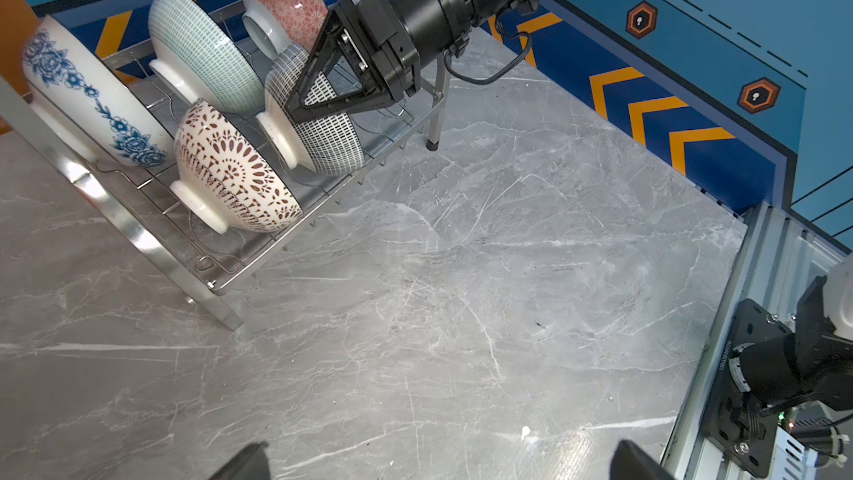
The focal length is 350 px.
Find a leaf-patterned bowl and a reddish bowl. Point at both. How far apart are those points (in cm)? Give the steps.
Leaf-patterned bowl: pixel (233, 170), depth: about 25.7 cm
Reddish bowl: pixel (281, 0), depth: about 33.4 cm
Difference across the image: about 16.9 cm
Depth difference = 33.4 - 25.7 = 7.7 cm
Straight-line distance = sqrt(difference across the image^2 + depth difference^2) = sqrt(16.9^2 + 7.7^2) = 18.6 cm
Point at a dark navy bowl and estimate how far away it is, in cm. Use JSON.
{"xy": [326, 143], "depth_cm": 29.7}
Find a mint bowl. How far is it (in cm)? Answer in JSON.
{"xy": [199, 51], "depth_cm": 30.3}
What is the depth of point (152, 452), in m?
0.274
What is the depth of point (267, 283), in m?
0.351
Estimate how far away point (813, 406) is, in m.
0.407
